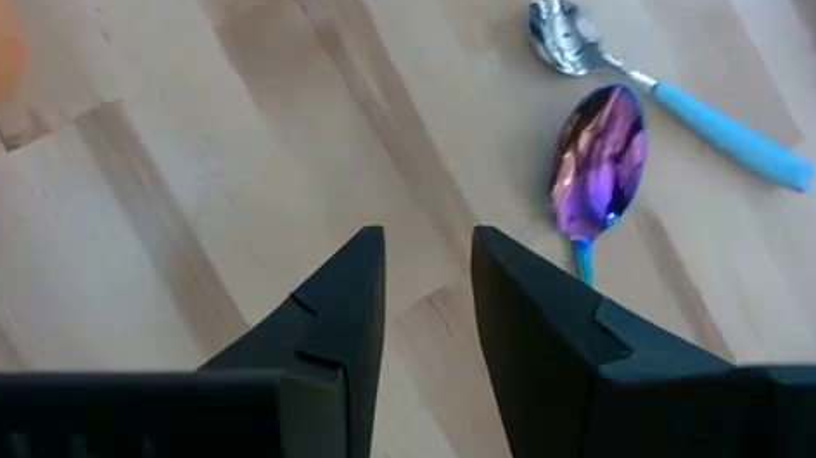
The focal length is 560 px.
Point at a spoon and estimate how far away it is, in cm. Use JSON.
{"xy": [566, 40], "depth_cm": 24.3}
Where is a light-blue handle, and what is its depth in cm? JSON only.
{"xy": [761, 156], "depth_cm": 25.6}
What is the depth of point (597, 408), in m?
0.061
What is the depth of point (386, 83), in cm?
23.6
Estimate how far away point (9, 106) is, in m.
0.208
